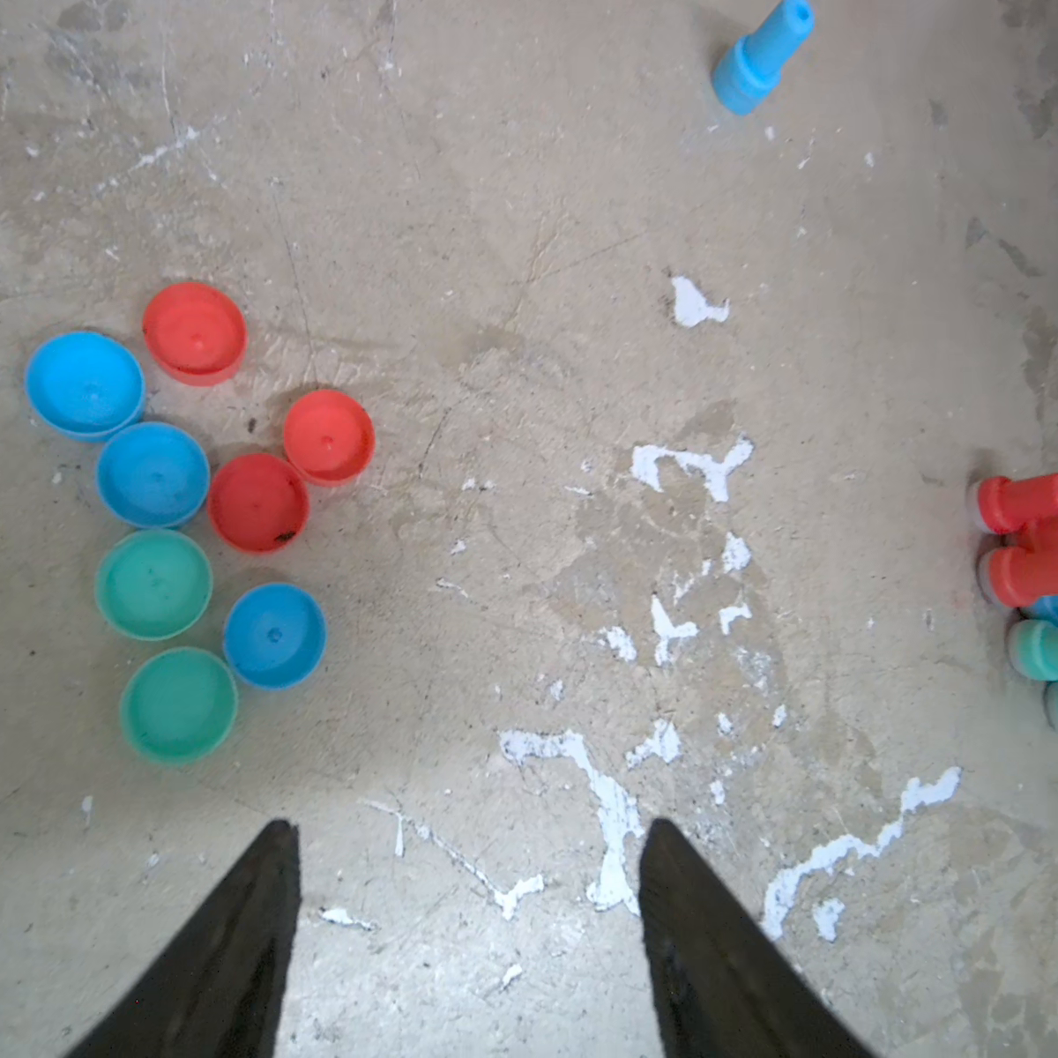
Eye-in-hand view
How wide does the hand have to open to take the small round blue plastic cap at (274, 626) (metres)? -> 0.026 m
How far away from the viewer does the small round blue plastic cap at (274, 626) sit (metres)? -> 0.161 m
